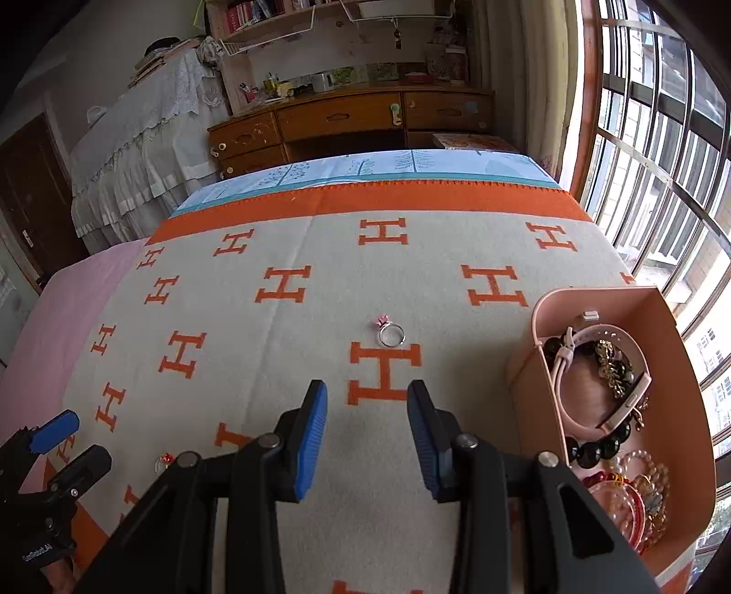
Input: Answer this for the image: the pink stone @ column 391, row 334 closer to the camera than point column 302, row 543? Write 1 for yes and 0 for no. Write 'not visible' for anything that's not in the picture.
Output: 0
